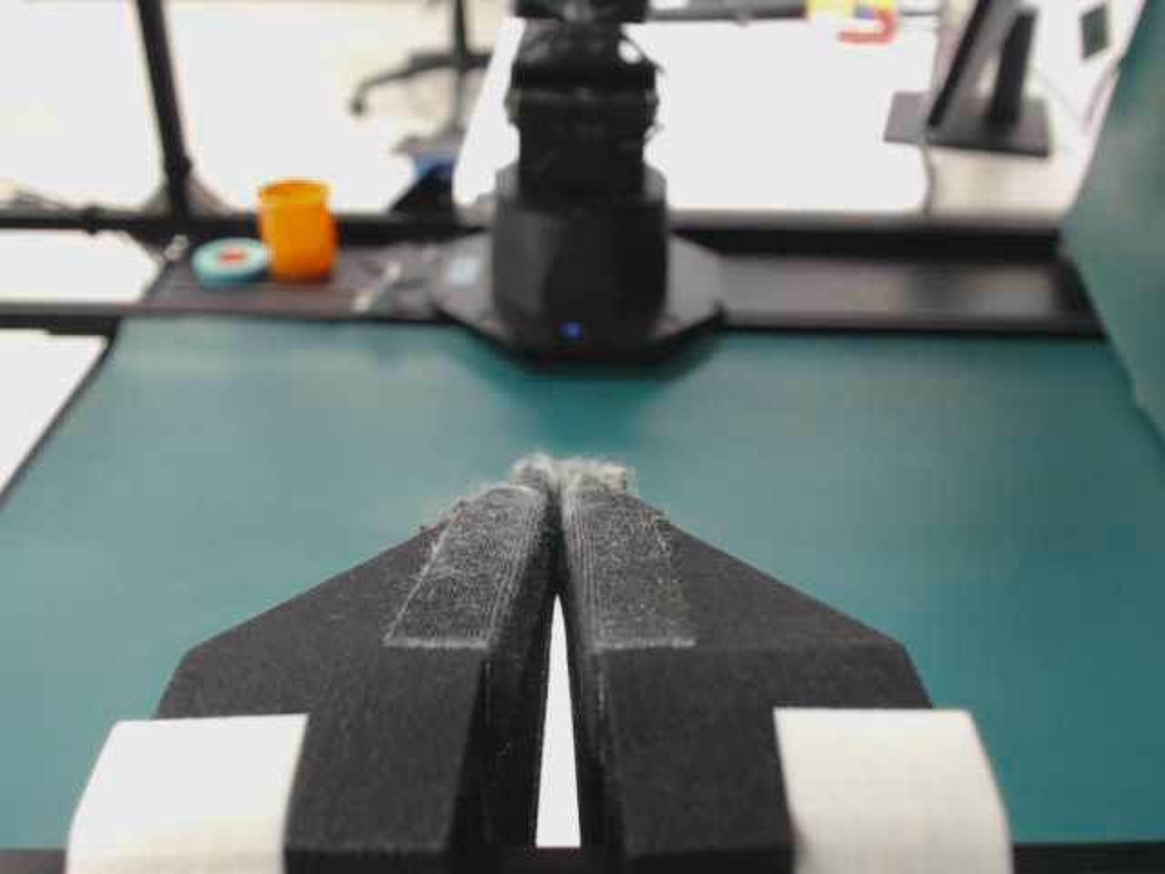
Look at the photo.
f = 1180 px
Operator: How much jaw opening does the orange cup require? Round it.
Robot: 2 inches.
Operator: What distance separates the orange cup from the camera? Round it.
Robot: 35 inches.
